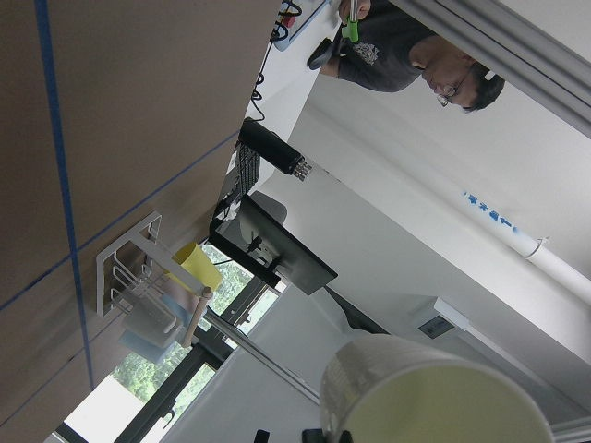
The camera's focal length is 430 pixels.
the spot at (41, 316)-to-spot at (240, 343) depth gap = 30 inches
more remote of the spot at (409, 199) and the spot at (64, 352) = the spot at (409, 199)
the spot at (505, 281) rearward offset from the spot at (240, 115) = 66 inches
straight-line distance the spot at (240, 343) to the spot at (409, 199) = 62 inches
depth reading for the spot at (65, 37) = 14 inches
